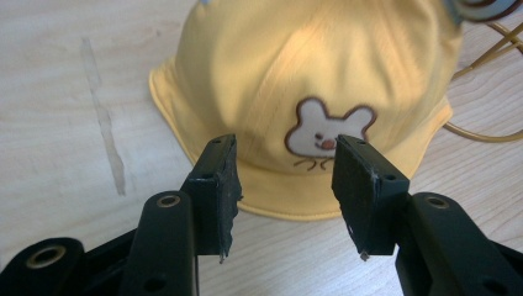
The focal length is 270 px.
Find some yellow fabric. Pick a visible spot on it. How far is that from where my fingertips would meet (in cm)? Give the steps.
Where the fingertips would meet: pixel (284, 166), depth ≈ 11.4 cm
Yellow fabric: pixel (291, 65), depth ≈ 13.1 cm
Forward = object depth - fingertip depth = 13.1 - 11.4 = 1.7 cm
Right of the fingertips ≈ 0.5 cm
Down from the fingertips ≈ -4.8 cm
Straight-line distance = √(forward² + right² + down²) = √(1.7² + 0.5² + (-4.8)²) = 5.1 cm
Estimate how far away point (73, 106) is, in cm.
21.3
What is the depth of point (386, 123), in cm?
13.6
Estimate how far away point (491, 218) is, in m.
0.215
